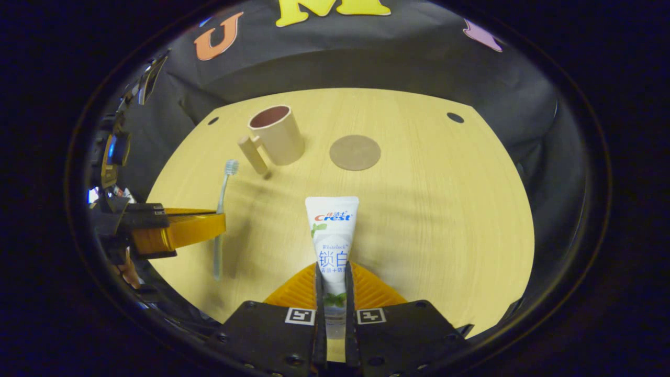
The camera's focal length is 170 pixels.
Depth-wise, which is further back, the toothpaste located at (331, 231) or the point at (397, 145)? the point at (397, 145)
Where along the depth axis is the point at (362, 84), counting from the camera? Report lengths in cm. No need to be exact. 45 centimetres
does the camera sit more than 20 centimetres from the point at (356, 284) nope
Estimate depth: the point at (365, 297). Report lengths in cm. No need to be exact. 9 centimetres
How far is it from the point at (472, 219) over to the point at (403, 291)? Report lengths in cm. No need to be exact. 16 centimetres
How far does the point at (403, 291) lie from the point of view of this shot? Report lengths in cm. No need to be exact. 17 centimetres
In this picture, how far from the camera is the point at (239, 282)? Report lengths in cm. No need to be exact. 19 centimetres
Give me the range from the camera to the point at (472, 219). Report lengths in cm. No need to be exact. 20 centimetres
